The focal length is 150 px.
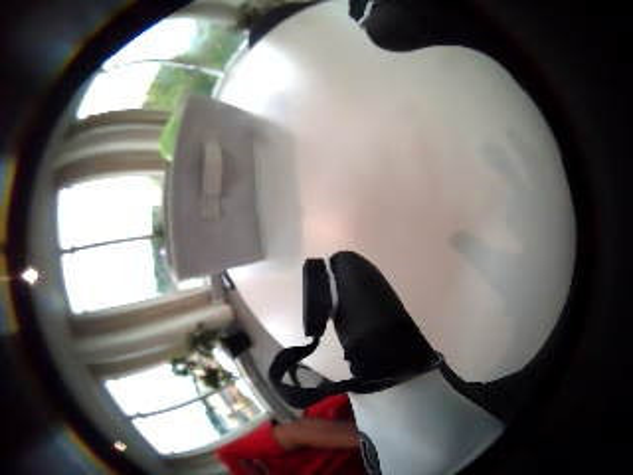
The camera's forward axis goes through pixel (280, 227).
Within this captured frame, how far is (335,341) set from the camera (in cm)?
17.5

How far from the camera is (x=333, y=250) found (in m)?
0.173
